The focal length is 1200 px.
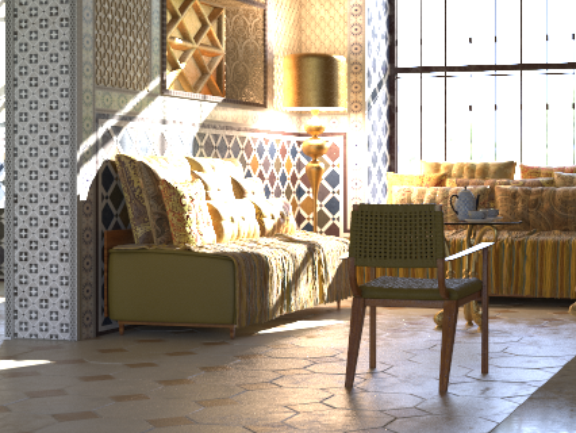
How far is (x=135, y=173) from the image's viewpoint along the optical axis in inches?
429

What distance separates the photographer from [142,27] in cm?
1137

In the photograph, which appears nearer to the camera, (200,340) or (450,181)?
(200,340)

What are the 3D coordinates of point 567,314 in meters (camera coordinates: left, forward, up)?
(-2.80, 11.83, -0.99)

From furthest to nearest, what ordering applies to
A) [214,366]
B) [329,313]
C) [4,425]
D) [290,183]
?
[290,183] > [329,313] > [214,366] > [4,425]

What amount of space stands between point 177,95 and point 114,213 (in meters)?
1.61

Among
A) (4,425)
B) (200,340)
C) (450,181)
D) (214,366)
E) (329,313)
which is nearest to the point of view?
(4,425)

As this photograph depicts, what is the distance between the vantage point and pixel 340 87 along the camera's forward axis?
13.8 meters

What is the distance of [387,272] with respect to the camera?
518 inches

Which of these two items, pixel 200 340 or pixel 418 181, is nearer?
pixel 200 340

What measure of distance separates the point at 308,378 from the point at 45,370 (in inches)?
76.8

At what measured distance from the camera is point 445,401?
732cm

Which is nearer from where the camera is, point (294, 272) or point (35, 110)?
point (35, 110)

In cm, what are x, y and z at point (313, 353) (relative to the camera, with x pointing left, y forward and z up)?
(-20, 944, -107)

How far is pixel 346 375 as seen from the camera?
7.94 meters

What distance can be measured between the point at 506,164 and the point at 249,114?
3.02m

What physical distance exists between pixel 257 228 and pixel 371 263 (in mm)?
4081

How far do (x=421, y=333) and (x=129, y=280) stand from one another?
2.58 metres

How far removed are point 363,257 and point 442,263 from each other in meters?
0.54

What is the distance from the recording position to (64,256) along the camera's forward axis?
10.4 metres

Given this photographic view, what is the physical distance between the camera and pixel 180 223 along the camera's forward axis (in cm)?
1059

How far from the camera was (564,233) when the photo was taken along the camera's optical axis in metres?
12.8

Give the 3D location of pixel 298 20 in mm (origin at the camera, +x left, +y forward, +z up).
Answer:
(-129, 14859, 2420)
